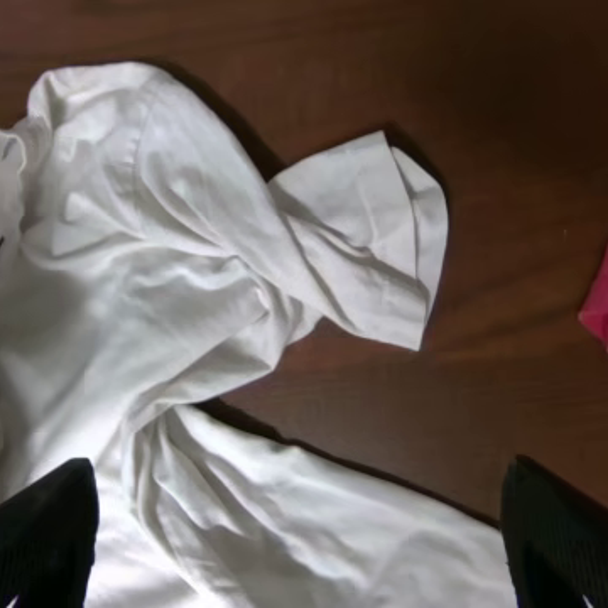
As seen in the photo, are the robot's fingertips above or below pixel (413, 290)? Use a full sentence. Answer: In the photo, the robot's fingertips are below pixel (413, 290).
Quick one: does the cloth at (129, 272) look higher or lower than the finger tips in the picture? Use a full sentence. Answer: The cloth at (129, 272) is higher in the picture.
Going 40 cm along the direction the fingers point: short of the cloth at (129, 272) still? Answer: no
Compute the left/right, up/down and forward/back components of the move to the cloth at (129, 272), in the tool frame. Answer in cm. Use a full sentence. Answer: The fingertips will meet the cloth at (129, 272) after a gripper-frame move of 10.1 cm to the left, 4.9 cm down and 23.2 cm forward.
